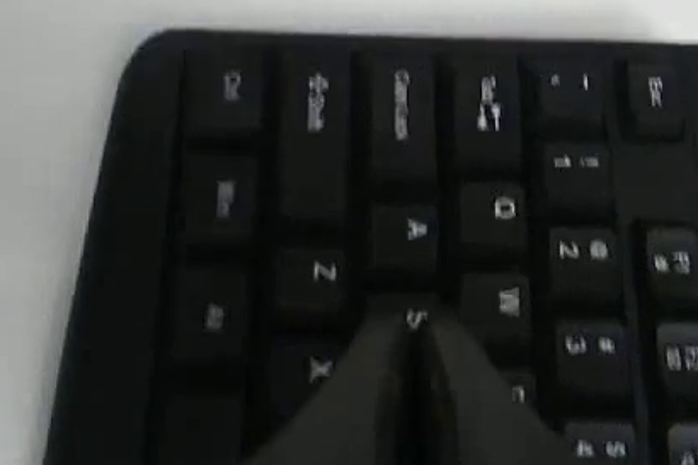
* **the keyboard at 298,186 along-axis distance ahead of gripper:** 64 millimeters
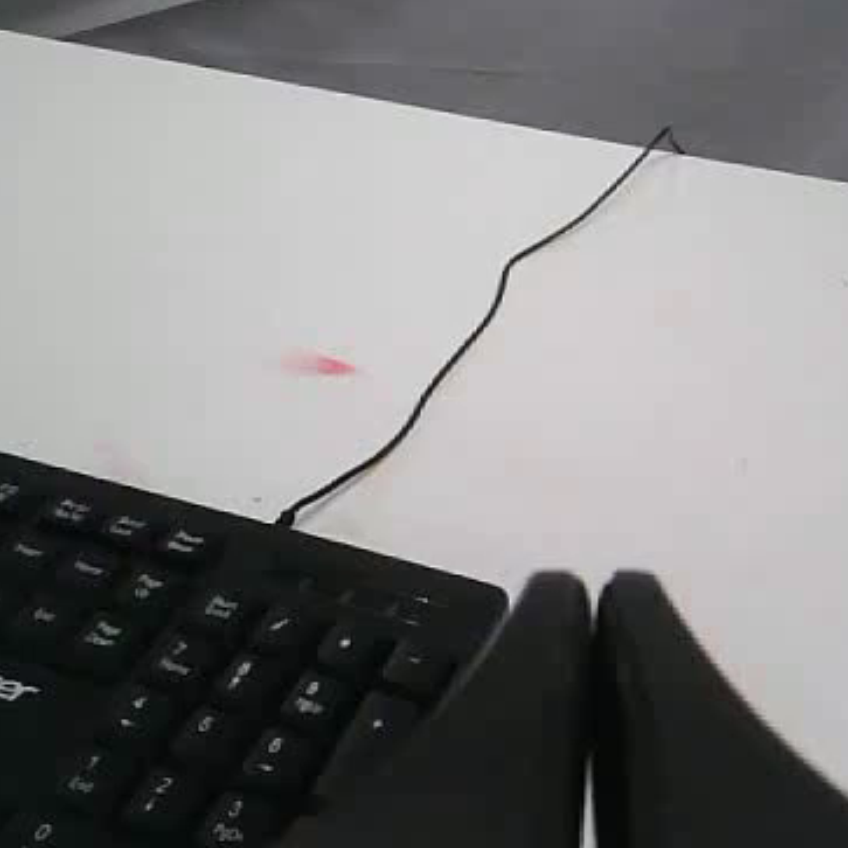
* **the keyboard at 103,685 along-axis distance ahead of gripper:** 148 millimeters
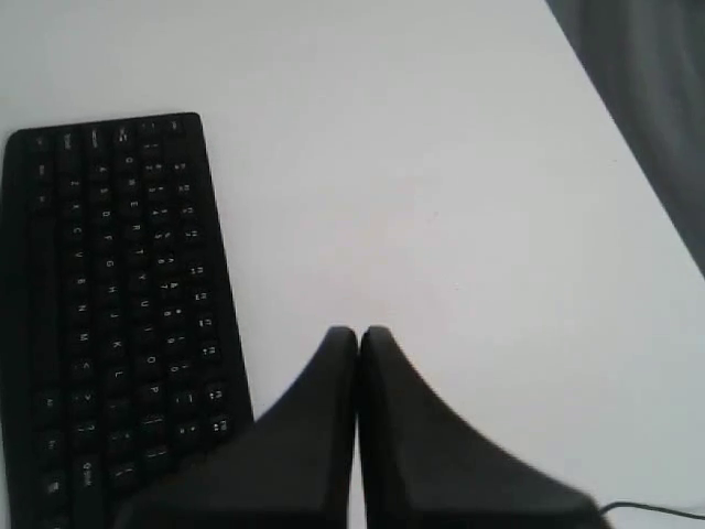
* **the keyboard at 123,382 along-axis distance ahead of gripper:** 186 millimeters
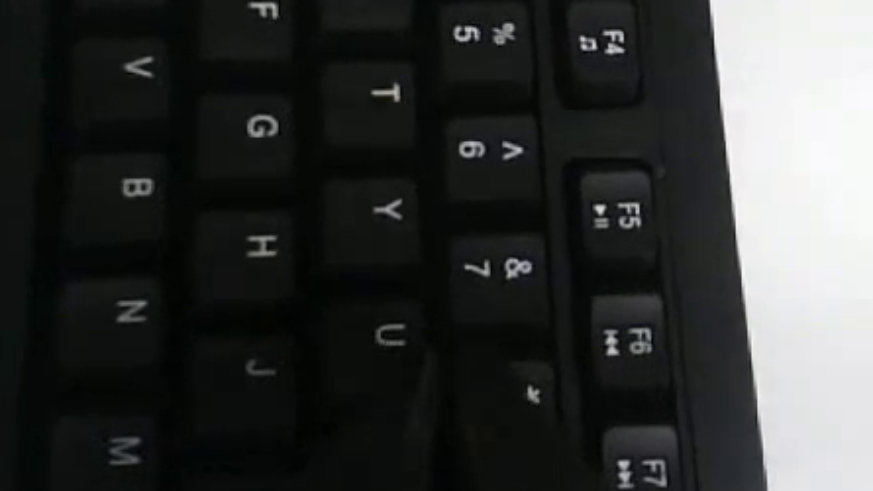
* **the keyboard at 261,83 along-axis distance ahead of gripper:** 48 millimeters
